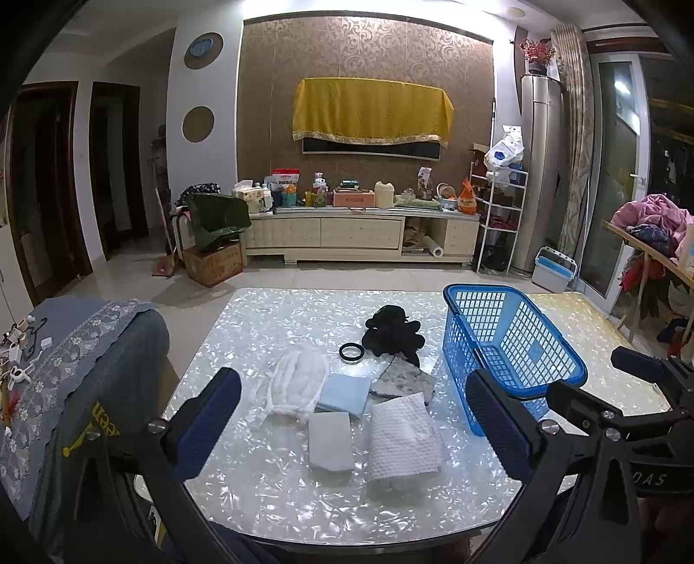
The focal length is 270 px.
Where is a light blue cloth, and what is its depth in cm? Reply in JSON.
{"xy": [345, 392], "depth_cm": 40.2}
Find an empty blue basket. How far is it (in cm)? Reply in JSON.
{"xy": [512, 347], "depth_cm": 45.0}
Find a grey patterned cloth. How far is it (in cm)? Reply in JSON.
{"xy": [403, 382], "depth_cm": 41.6}
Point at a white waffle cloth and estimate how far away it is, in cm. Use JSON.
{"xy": [401, 436], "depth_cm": 30.4}
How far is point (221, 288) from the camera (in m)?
1.53
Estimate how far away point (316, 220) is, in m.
1.68
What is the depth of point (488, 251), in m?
1.90
